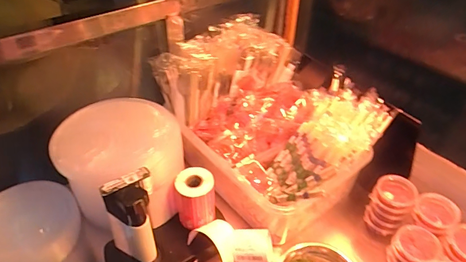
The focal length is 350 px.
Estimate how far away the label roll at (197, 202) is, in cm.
60.9
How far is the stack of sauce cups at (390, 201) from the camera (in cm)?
63.7
